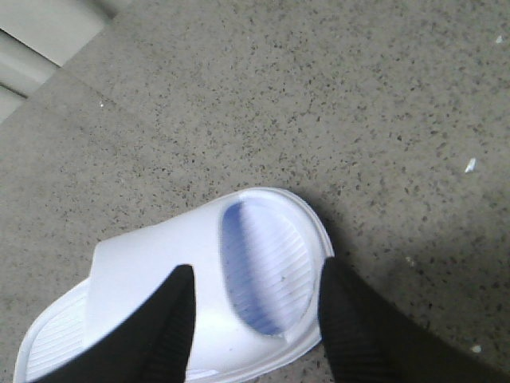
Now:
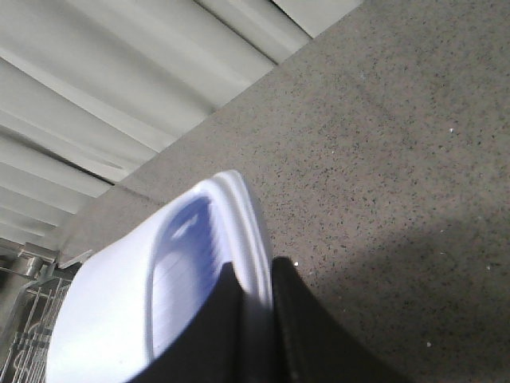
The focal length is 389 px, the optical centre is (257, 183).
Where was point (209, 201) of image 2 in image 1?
moved
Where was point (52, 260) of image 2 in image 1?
out of view
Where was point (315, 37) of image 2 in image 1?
[60, 65]
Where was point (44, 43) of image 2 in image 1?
out of view
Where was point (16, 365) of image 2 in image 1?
out of view
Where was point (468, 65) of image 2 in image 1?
[183, 83]
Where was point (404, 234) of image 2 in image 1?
hidden
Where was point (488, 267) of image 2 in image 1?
hidden
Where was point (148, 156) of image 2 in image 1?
out of view
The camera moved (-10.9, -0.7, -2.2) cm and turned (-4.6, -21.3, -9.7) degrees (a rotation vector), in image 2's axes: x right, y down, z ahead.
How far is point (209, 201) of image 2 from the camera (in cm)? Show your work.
In image 1: it moved, so can't triangulate
Depth by eye ≈ 14.6 cm
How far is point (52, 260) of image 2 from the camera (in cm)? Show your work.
In image 1: out of view, so can't triangulate
Depth by eye ≈ 109.6 cm
